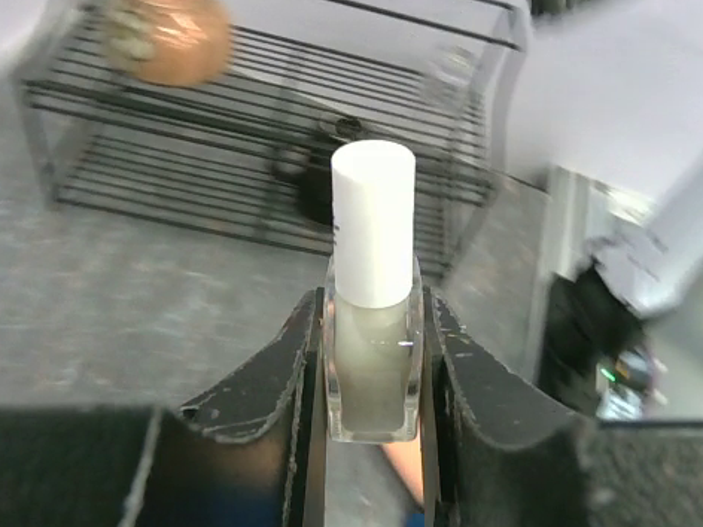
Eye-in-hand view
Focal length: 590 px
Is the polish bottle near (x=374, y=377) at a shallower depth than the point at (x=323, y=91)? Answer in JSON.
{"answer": true}
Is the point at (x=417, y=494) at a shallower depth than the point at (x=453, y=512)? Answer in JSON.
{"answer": false}
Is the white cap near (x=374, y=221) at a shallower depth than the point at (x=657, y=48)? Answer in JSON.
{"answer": true}
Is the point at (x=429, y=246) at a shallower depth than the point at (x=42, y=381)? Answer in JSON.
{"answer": false}
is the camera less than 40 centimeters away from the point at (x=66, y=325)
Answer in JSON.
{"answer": false}
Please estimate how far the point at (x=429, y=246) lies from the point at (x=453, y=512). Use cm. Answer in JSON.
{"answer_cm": 60.4}
